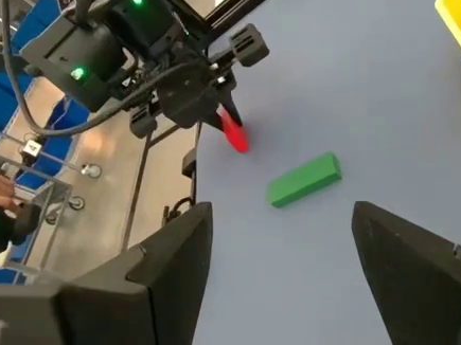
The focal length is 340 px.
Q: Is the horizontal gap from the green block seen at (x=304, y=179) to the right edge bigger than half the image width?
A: No
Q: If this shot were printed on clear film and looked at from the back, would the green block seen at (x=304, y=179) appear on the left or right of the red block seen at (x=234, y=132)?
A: Left
